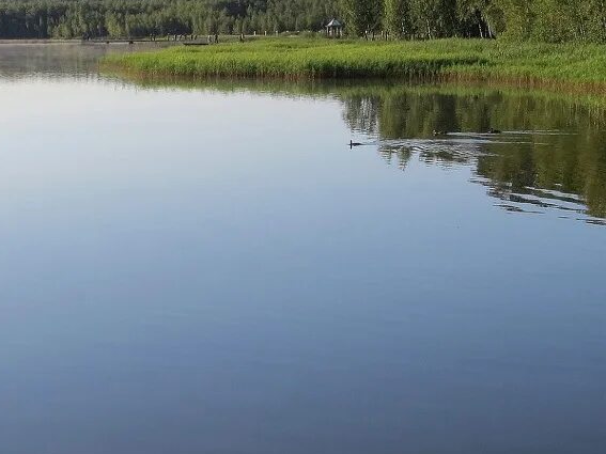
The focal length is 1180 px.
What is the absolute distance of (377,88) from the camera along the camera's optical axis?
50939mm

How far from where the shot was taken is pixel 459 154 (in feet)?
83.8

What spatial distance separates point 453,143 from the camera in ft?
90.9

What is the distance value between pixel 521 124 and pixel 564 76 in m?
14.2

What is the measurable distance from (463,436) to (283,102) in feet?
116

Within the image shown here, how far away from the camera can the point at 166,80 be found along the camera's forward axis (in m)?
58.7

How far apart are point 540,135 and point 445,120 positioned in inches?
246

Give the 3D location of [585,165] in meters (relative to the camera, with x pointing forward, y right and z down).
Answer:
(22.90, 5.56, -1.22)

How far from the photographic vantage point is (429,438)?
27.8ft

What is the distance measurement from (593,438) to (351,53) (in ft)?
181

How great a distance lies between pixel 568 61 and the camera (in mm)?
49613

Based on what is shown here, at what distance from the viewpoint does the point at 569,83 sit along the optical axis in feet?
148

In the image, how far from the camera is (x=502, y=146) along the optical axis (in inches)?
1048

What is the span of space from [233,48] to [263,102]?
120 feet

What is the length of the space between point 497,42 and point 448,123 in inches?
1505

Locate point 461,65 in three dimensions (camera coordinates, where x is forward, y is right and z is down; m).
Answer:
(55.68, 7.57, -7.71)

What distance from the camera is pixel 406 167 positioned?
77.5 ft

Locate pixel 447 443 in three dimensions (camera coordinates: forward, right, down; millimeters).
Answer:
(8344, 1019, 1522)
